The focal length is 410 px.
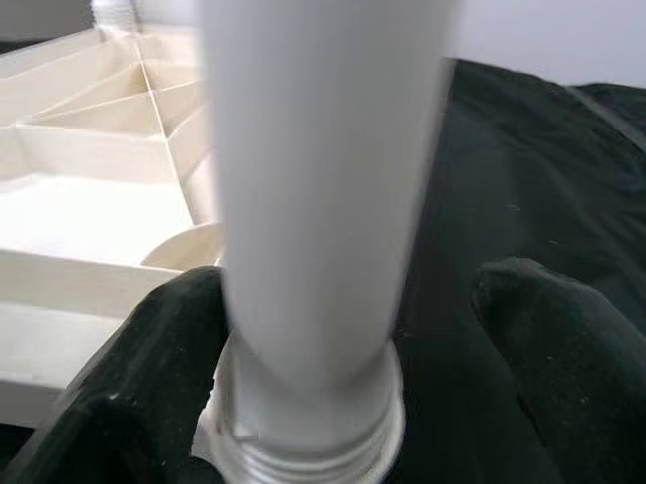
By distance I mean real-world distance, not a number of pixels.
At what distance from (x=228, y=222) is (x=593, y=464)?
0.07 metres

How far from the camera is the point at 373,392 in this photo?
8.8 centimetres

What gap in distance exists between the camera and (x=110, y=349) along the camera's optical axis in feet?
0.21

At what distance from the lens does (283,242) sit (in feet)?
0.21

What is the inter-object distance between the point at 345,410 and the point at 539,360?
0.126ft

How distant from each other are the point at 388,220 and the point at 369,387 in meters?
0.04

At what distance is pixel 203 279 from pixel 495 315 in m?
0.06

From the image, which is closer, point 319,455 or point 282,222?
point 282,222

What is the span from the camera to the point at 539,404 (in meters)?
0.07

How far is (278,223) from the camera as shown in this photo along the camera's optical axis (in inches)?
2.42

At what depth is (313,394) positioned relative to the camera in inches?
3.11

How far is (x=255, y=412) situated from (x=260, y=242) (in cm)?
4.0

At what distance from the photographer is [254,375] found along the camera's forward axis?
3.14 inches

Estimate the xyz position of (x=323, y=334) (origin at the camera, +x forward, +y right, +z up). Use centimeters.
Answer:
(7.3, 0.0, -1.8)

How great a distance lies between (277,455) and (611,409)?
6.1 cm

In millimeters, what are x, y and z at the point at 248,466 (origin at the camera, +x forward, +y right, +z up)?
(87, -16, -50)

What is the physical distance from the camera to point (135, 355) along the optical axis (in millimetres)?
61

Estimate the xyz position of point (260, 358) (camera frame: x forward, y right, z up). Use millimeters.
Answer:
(78, -12, -23)

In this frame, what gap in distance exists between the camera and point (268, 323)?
0.07 m
